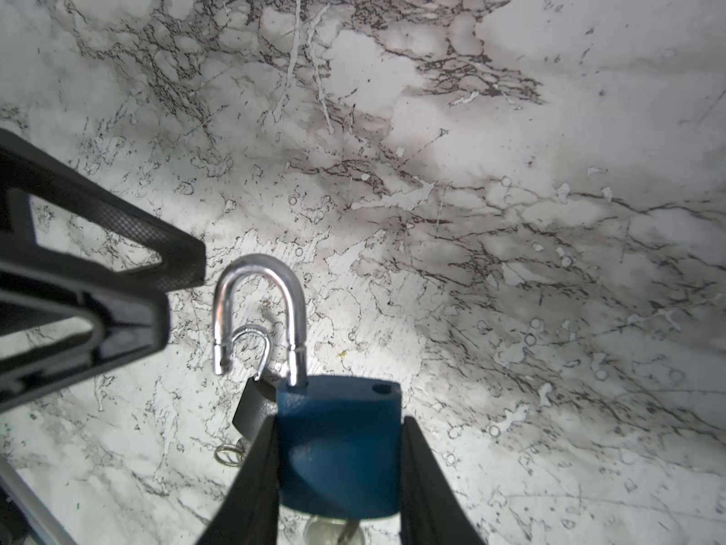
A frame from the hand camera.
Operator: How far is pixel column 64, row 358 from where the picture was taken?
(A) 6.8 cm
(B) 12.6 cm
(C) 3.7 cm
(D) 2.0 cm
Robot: (A)
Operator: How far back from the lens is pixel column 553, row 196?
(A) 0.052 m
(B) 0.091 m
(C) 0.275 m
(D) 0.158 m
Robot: (D)
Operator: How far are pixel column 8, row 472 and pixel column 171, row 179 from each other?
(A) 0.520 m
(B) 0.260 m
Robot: (B)
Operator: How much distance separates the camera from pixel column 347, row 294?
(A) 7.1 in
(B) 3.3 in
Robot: (A)
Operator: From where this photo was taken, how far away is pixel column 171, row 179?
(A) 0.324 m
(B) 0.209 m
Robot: (B)
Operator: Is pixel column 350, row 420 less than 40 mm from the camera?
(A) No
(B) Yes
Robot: (A)
